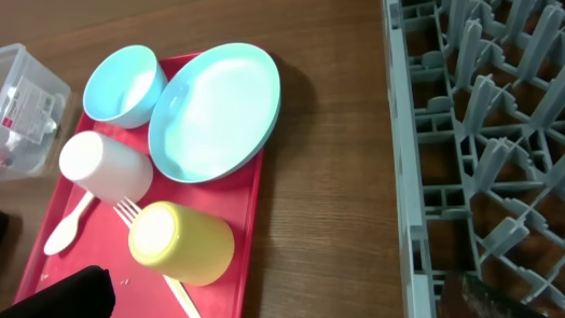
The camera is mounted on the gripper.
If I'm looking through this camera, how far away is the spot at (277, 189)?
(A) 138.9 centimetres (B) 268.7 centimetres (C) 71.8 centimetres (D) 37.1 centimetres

D

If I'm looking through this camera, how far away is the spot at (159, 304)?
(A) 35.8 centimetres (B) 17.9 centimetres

A

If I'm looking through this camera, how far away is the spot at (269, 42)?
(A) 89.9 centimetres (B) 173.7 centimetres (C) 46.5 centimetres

C

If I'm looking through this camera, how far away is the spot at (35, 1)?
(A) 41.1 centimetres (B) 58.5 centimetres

B

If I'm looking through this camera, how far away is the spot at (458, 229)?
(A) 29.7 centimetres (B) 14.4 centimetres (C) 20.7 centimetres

A

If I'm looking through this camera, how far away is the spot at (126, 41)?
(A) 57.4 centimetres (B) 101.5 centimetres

A

